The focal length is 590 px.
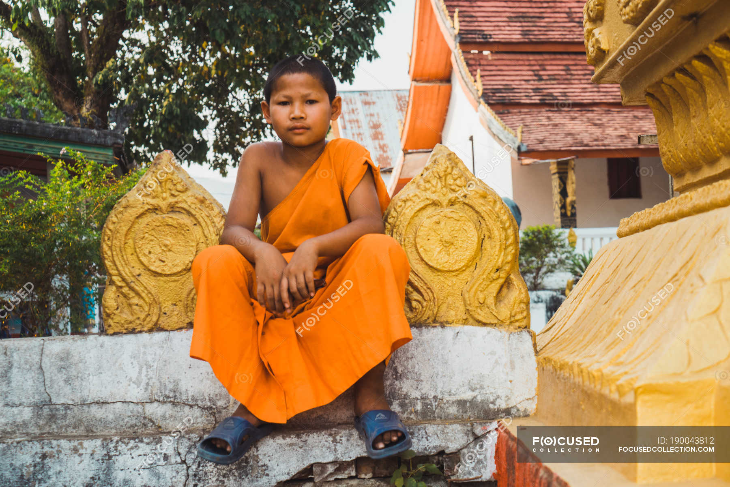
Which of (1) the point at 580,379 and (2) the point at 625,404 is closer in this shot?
(2) the point at 625,404

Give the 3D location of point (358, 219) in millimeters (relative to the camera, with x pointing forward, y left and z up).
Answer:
(2158, 23, 87)

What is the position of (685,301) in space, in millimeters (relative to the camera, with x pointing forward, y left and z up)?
(1571, -850, -152)

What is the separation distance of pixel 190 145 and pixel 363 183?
7785 mm

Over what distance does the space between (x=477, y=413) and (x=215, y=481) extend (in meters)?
1.00

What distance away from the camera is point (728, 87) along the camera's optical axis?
1675mm

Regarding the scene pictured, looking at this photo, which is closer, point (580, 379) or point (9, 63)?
point (580, 379)

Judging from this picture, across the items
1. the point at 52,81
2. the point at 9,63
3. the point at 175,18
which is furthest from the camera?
the point at 9,63

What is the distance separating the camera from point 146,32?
965 centimetres

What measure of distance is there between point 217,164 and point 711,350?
1009 cm

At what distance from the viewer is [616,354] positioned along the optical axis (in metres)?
1.70

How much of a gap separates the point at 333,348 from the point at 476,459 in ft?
2.33

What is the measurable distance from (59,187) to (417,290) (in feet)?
10.4

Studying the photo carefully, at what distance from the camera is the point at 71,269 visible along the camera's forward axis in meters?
4.12

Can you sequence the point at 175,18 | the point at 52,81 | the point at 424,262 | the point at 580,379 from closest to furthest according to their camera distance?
the point at 580,379 < the point at 424,262 < the point at 175,18 < the point at 52,81

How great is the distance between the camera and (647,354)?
1560 millimetres

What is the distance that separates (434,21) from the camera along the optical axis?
11.2 metres

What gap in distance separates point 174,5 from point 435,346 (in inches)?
299

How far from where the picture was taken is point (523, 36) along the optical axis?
34.0 feet

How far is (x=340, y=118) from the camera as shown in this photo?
1795cm

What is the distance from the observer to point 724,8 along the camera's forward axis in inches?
61.9

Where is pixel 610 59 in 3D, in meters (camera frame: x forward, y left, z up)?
(2.11, -0.87, 0.65)
